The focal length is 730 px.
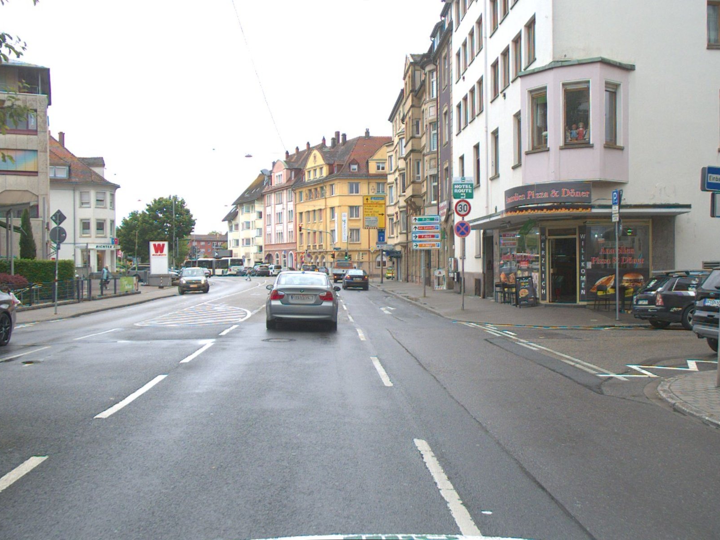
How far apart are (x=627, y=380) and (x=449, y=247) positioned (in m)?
33.8

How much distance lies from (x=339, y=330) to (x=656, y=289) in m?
8.89

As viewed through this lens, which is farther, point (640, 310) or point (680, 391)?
point (640, 310)

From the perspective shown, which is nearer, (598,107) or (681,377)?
(681,377)

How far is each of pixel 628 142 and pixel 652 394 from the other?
16.3 metres

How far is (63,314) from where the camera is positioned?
2588cm

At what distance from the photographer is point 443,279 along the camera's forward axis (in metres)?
45.9

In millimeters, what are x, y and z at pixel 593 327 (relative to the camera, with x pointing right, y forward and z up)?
(6382, 19804, -1495)

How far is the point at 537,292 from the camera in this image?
83.1 feet

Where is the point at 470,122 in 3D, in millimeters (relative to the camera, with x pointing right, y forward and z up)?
(5608, 36715, 7116)

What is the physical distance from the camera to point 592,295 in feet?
78.0

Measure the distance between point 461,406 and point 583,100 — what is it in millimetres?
21600

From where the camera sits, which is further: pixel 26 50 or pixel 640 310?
pixel 640 310

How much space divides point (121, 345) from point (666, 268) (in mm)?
14483

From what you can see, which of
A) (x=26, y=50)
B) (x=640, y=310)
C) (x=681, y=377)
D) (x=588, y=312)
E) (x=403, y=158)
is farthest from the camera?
(x=403, y=158)

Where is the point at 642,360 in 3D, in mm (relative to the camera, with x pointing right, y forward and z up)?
(4821, 12374, -1472)

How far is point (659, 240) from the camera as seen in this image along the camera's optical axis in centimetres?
2392

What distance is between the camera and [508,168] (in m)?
29.4

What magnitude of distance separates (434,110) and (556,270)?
2086cm

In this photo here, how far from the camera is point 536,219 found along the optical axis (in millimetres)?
25455

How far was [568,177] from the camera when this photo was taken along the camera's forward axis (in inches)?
917

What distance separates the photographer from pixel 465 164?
3804cm

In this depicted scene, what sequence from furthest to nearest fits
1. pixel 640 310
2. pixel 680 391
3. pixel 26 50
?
pixel 640 310
pixel 680 391
pixel 26 50
